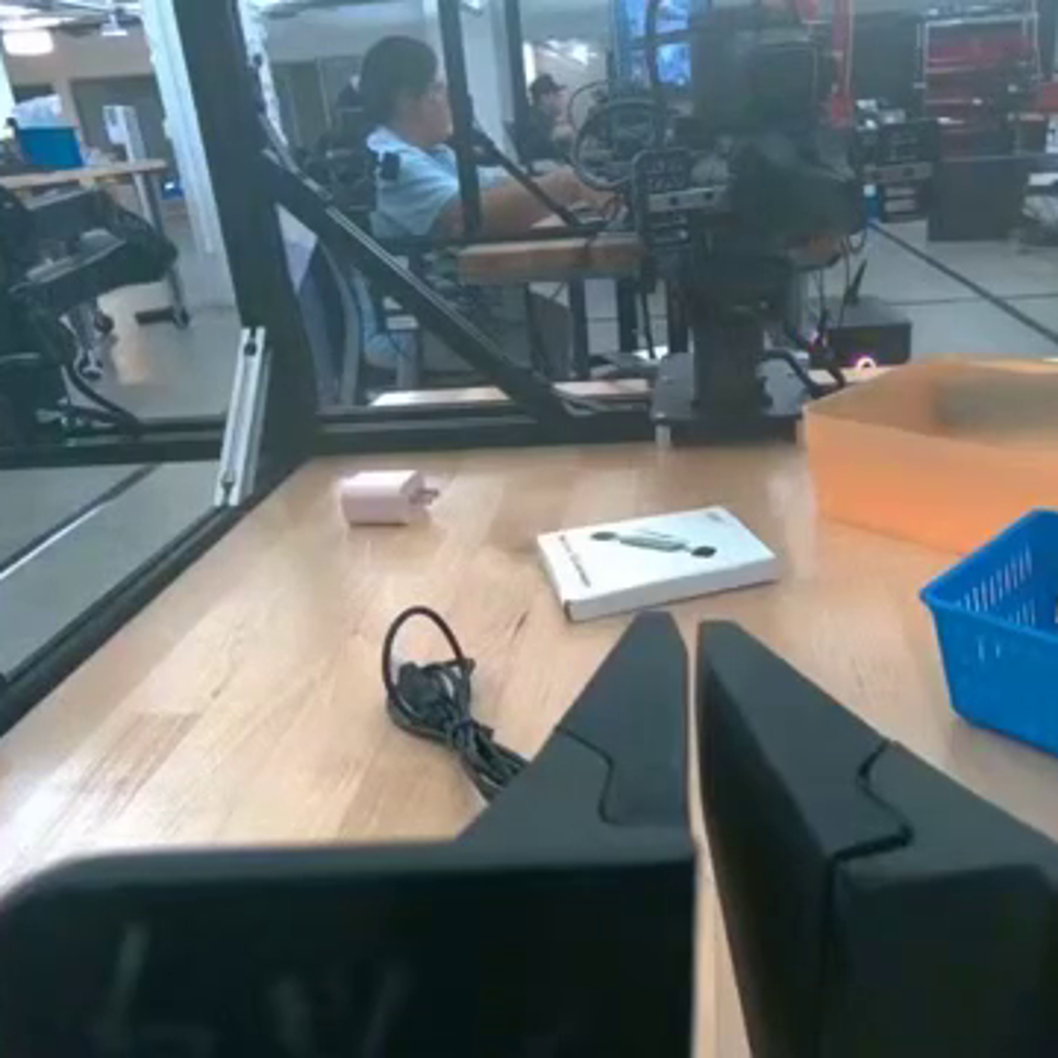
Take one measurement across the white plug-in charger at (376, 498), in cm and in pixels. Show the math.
Real span ≈ 6.1 cm
Edges: (339, 498), (433, 498)
Apparent span = 433 - 339 = 94 px
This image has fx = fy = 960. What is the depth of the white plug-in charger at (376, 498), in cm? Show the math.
Distance = focal length * real span / apparent span = 960 * 6.1 / 94 = 62.3 cm
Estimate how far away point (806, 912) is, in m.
0.069
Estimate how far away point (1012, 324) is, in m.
3.667
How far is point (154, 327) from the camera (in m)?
4.153
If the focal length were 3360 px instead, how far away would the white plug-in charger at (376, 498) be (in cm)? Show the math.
Distance = focal length * real span / apparent span = 3360 * 6.1 / 94 = 218.0 cm
